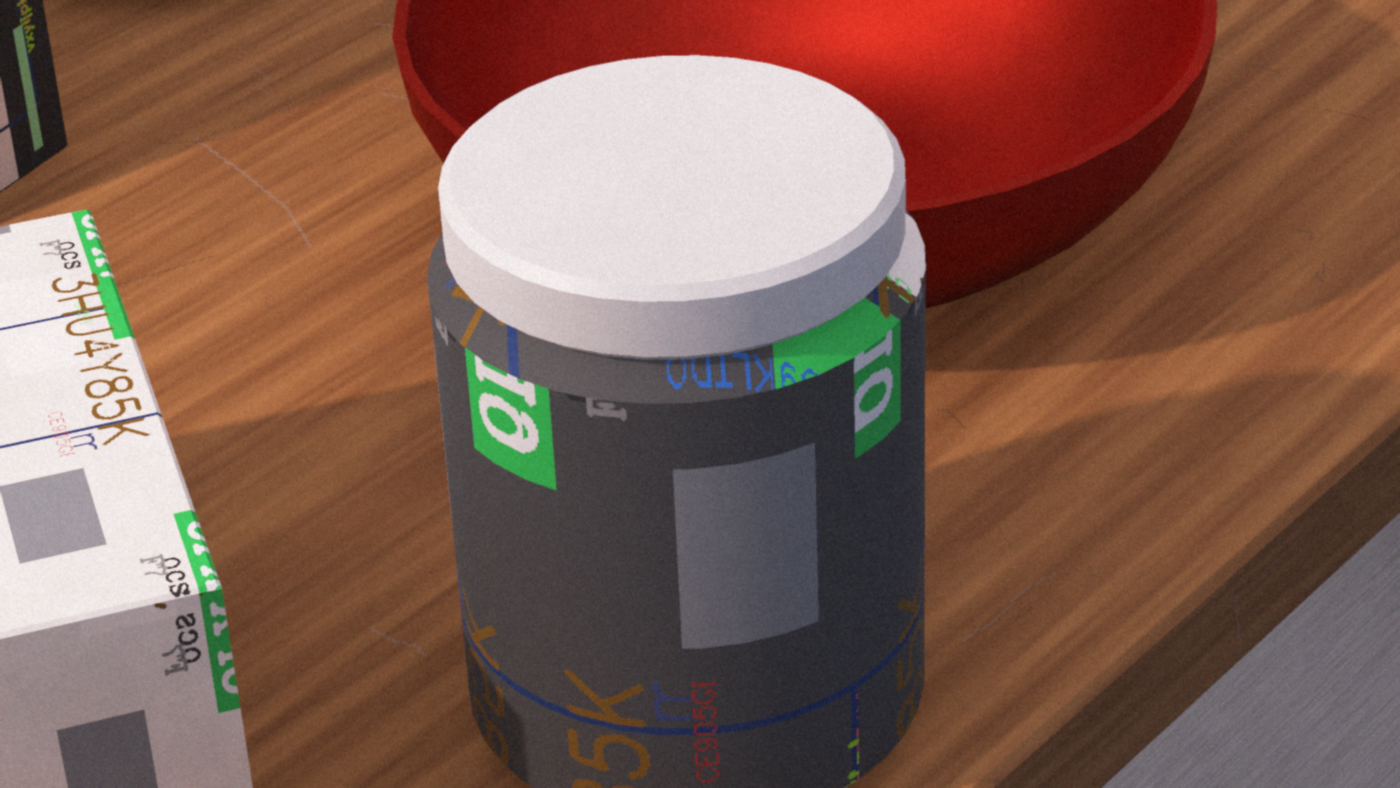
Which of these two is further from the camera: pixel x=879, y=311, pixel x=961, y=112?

pixel x=961, y=112

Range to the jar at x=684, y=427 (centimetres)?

54.1 cm

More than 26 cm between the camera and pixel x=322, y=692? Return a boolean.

true

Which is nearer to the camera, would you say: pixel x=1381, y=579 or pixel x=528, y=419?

pixel x=528, y=419

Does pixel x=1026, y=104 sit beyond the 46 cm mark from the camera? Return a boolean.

true

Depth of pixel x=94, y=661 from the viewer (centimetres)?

55.2 cm

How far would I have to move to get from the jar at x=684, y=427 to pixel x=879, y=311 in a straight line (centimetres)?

4.1 cm

